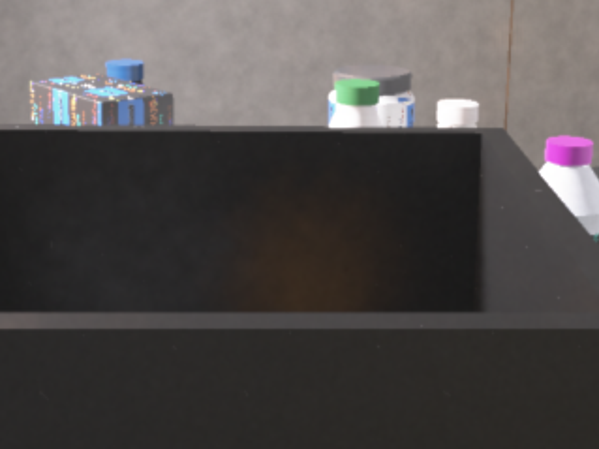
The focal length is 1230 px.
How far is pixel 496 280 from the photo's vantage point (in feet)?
2.017

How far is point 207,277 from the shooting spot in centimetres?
68.2

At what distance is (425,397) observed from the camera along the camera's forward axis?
15.45 inches

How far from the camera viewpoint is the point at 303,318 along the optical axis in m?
0.394

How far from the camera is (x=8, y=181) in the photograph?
2.180 ft

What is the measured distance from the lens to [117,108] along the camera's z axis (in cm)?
82.7

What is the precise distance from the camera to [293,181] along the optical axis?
2.188 ft

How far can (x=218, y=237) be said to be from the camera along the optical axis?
675mm

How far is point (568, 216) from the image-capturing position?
50.7cm
